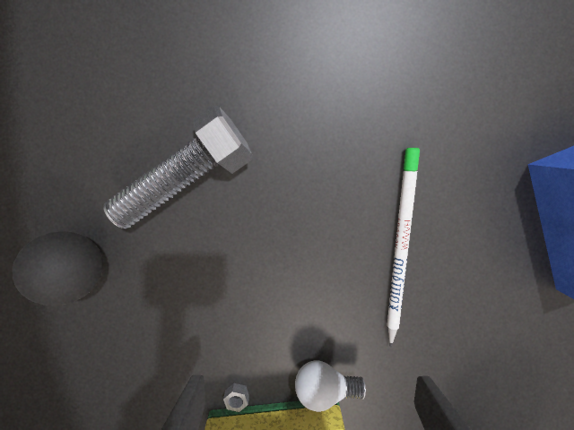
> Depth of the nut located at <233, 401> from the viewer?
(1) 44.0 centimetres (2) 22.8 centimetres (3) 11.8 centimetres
(2) 22.8 centimetres
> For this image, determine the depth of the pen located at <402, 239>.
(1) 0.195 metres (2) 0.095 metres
(1) 0.195 metres
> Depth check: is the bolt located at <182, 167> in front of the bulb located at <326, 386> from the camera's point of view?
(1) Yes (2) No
(1) Yes
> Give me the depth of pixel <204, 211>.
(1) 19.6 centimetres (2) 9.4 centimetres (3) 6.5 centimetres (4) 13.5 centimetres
(1) 19.6 centimetres
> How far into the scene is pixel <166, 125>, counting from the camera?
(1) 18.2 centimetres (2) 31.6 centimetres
(1) 18.2 centimetres
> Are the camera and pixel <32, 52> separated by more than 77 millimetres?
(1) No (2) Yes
(2) Yes
